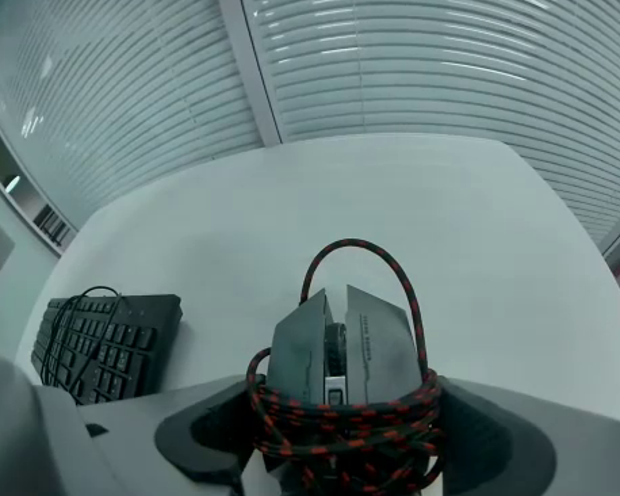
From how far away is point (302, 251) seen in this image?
0.19 m

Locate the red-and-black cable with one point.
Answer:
[355,450]

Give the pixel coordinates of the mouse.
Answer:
(348, 350)

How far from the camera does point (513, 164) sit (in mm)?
206

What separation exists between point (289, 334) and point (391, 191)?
185mm

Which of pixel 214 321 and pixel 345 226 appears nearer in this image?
pixel 214 321

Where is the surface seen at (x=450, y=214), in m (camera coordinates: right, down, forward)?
(0.135, -0.036, 0.173)

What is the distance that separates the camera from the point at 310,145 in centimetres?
32.9

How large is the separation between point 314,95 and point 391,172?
0.22m

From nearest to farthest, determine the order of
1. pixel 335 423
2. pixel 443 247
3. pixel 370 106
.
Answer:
pixel 335 423
pixel 443 247
pixel 370 106

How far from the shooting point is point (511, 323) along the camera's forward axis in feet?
0.32

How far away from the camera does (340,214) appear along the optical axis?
0.20m

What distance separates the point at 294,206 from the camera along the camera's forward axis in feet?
0.76

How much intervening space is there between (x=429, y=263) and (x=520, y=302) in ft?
0.27

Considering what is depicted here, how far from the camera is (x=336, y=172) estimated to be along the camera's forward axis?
25.6cm

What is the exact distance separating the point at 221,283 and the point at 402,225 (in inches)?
7.00

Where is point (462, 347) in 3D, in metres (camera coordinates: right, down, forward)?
(0.098, 0.063, 0.100)

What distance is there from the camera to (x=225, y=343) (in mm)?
148

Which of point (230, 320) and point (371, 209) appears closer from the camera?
point (230, 320)
